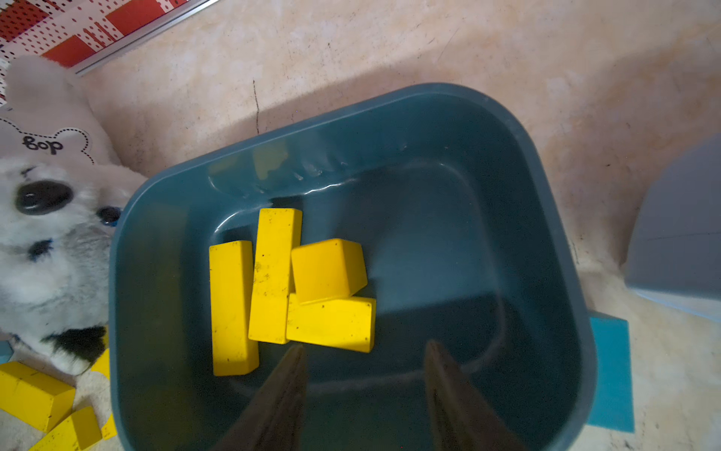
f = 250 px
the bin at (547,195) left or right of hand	Right
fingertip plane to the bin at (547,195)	3.8 centimetres
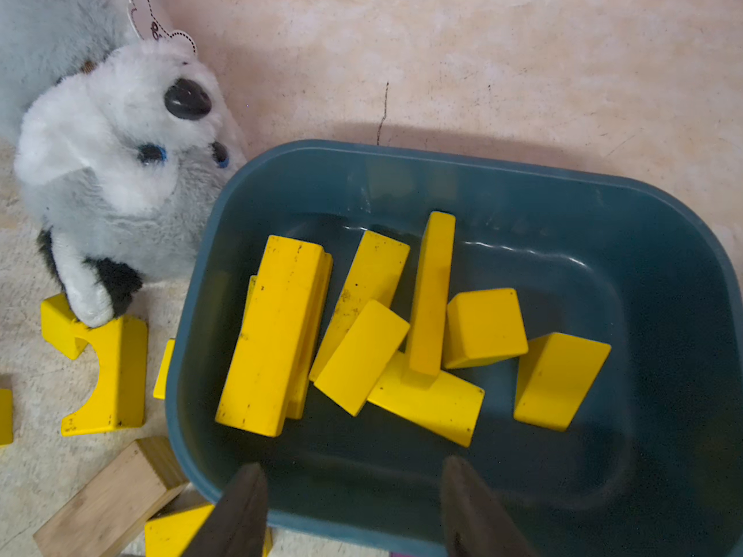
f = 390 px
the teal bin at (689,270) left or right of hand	Right
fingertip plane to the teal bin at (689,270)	10.9 centimetres
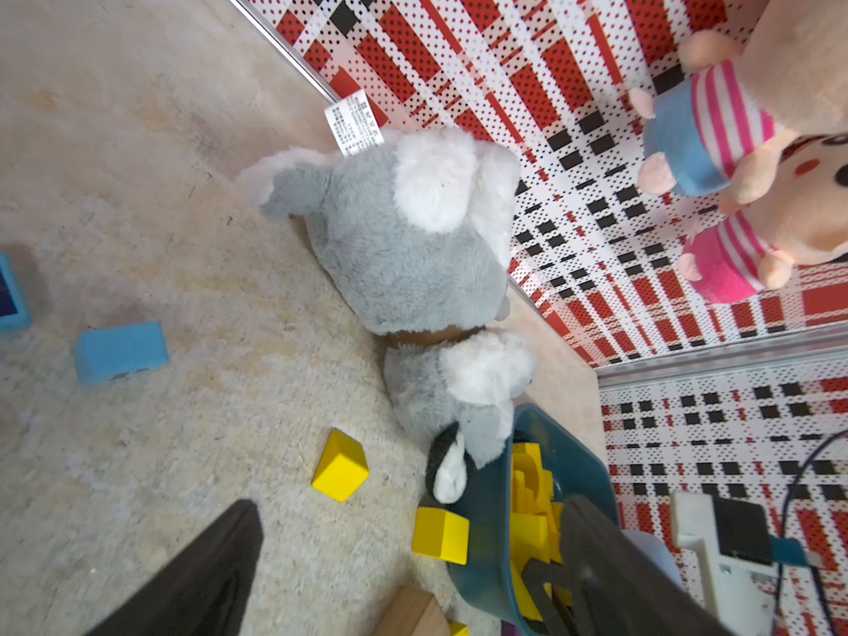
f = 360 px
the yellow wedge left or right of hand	Left
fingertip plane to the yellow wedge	10.2 centimetres
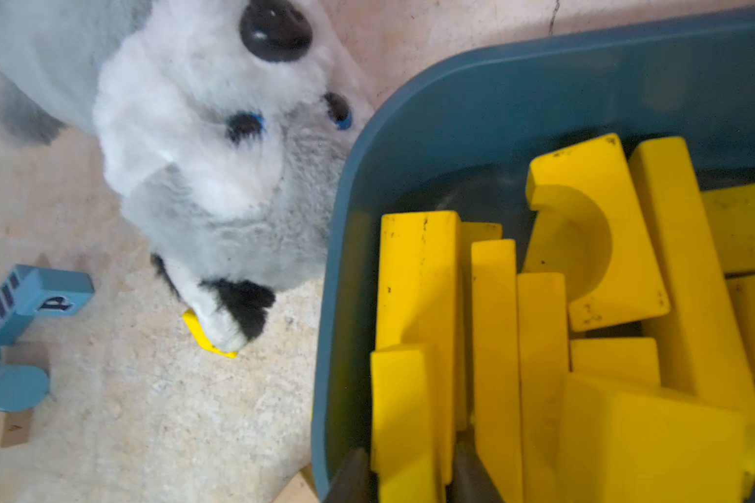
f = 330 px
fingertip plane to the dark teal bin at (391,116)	6.3 centimetres
